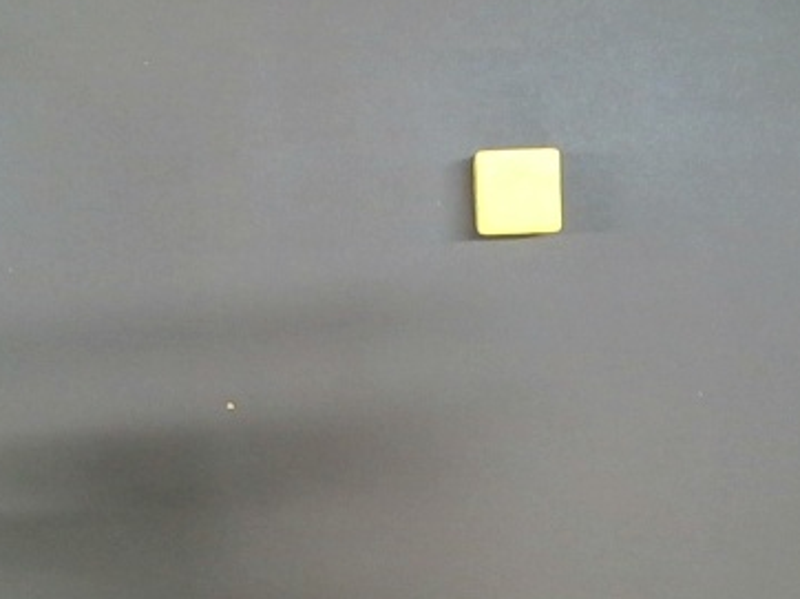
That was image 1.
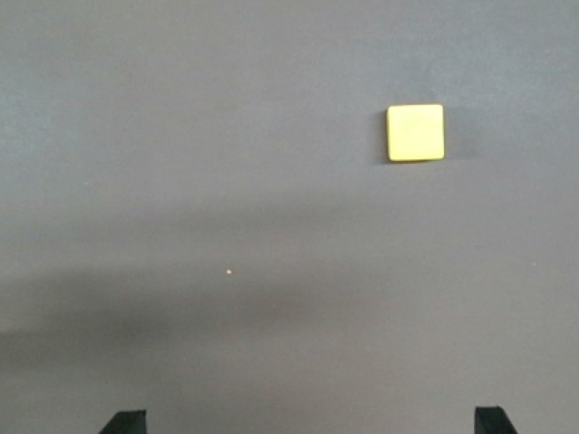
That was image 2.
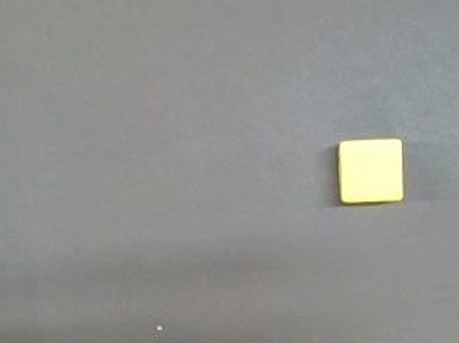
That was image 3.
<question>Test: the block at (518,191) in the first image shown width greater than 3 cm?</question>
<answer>yes</answer>
